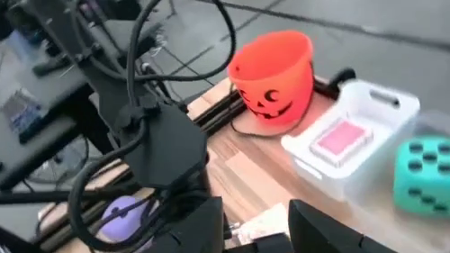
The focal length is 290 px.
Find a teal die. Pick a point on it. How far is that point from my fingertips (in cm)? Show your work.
Where the fingertips would meet: at (257, 209), depth ~ 10.9 cm
Teal die: at (433, 158), depth ~ 37.8 cm
Forward = object depth - fingertip depth = 37.8 - 10.9 = 26.9 cm
Right of the fingertips ~ 25.6 cm
Down from the fingertips ~ -1.9 cm
Total distance = sqrt(forward**2 + right**2 + down**2) = sqrt(26.9**2 + 25.6**2 + (-1.9)**2) = 37.2 cm
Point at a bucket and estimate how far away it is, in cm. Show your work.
Position in the image: (271, 64)
Edges: (269, 34), (272, 125)
Size in the image = sqrt((272 - 269)**2 + (125 - 34)**2) = 91 px
Physical size ~ 20.3 cm
Distance = focal length * physical size / size in the image = 290 * 20.3 / 91 = 64.7 cm
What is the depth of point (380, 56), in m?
2.07
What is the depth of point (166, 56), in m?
3.45
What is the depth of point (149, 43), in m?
1.04
